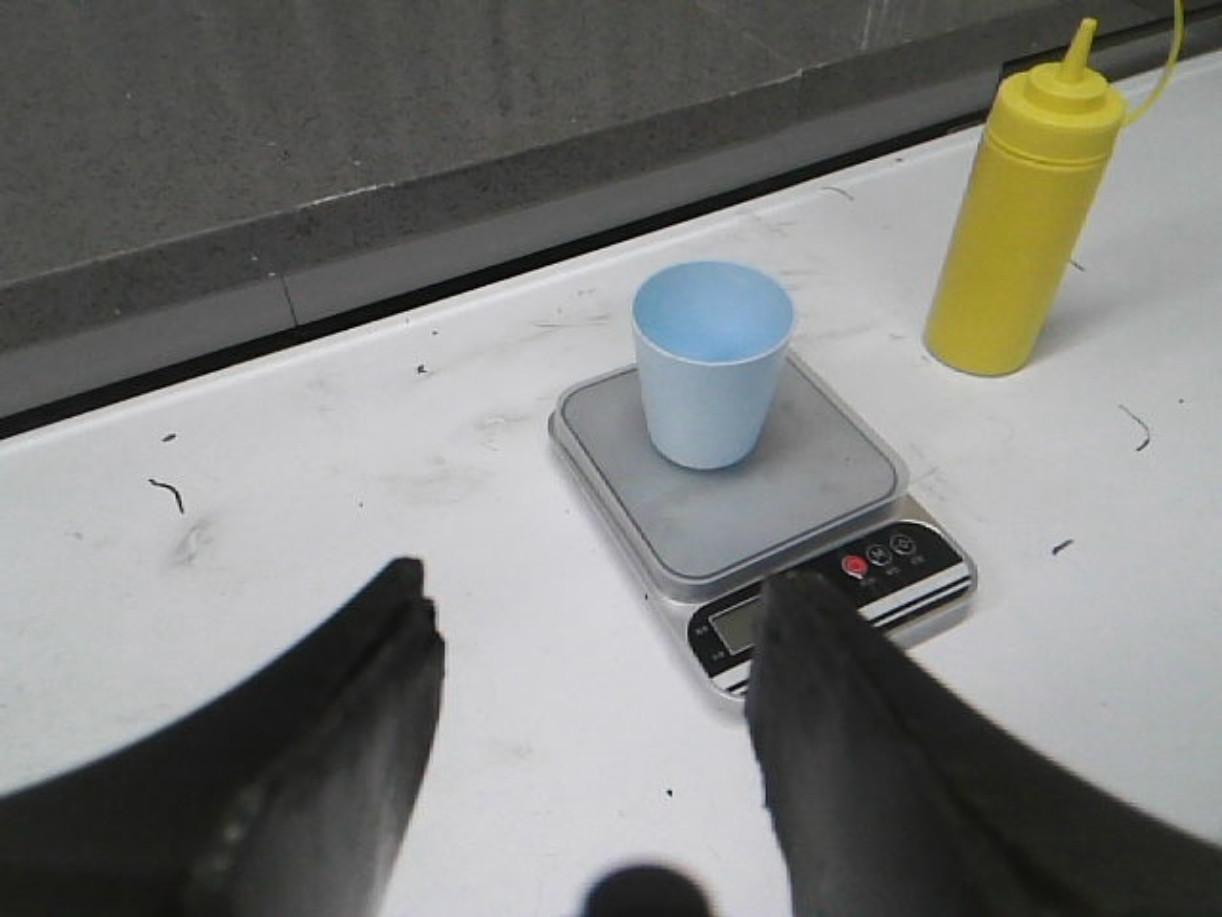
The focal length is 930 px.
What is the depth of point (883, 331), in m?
0.595
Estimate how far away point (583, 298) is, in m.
0.624
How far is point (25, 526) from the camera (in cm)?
49.2
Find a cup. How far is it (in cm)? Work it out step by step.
Location: (711, 319)
Endpoints: (713, 262), (713, 467)
Size in the image = 467 - 262 = 205 px
Real size: about 9.8 cm
Depth = focal length * real size / size in the image = 930 * 9.8 / 205 = 44.5 cm
